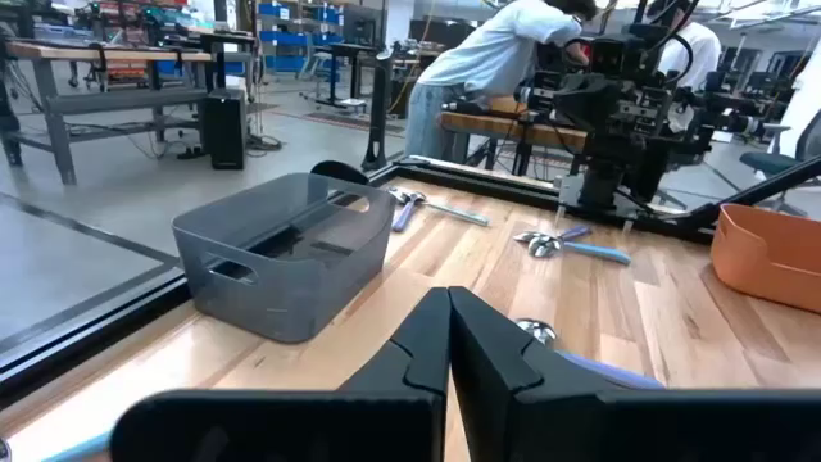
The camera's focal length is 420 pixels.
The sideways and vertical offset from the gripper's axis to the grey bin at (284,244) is 6.4 inches to the left and 4.8 inches down.
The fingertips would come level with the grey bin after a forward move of 14.1 inches.
